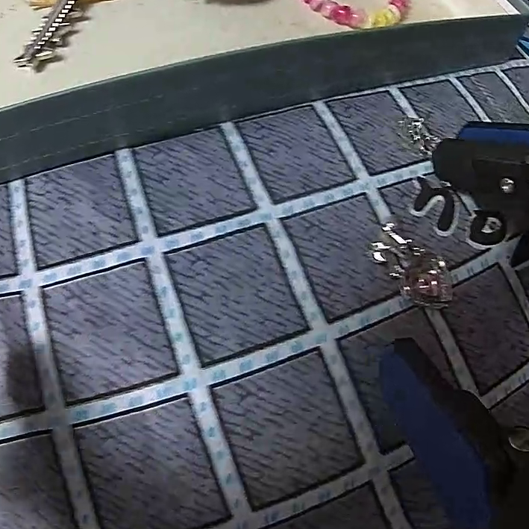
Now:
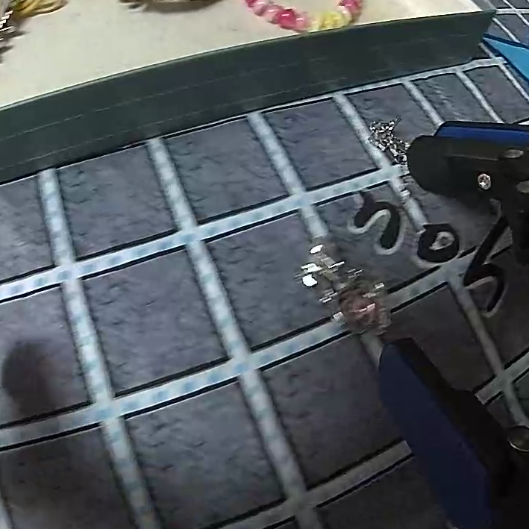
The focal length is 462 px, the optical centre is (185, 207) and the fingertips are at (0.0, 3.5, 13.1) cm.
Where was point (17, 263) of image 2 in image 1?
[97, 238]
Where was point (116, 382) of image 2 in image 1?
[202, 353]
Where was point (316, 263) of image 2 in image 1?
[385, 241]
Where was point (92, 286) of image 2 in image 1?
[175, 261]
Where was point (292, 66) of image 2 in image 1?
[349, 60]
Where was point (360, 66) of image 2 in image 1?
[410, 62]
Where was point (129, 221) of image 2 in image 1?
[208, 200]
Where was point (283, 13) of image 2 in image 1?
[339, 9]
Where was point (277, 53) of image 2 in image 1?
[336, 47]
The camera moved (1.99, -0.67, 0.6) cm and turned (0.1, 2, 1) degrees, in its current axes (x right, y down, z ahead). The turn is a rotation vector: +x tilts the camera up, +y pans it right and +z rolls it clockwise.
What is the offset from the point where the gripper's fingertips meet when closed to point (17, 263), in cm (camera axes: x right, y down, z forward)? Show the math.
Same point in image 1: (97, 238)
Lens distortion: too large to triangulate
Depth ≈ 13.5 cm
Right of the camera ≈ -5.2 cm
Down from the camera ≈ 1.7 cm
Offset = (right, down, depth) - fingertips = (-5.2, 1.7, 13.5) - (0.0, 3.5, 13.1) = (-5.2, -1.8, 0.4) cm
Would the fingertips close on that exact spot? no
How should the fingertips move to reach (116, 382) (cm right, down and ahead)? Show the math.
Same point in image 1: (202, 353)
Lens distortion: too large to triangulate
Depth ≈ 11.8 cm
Right of the camera ≈ -1.9 cm
Down from the camera ≈ 4.7 cm
Offset = (right, down, depth) - fingertips = (-1.9, 4.7, 11.8) - (0.0, 3.5, 13.1) = (-1.9, 1.2, -1.3) cm
Would the fingertips close on that exact spot? yes
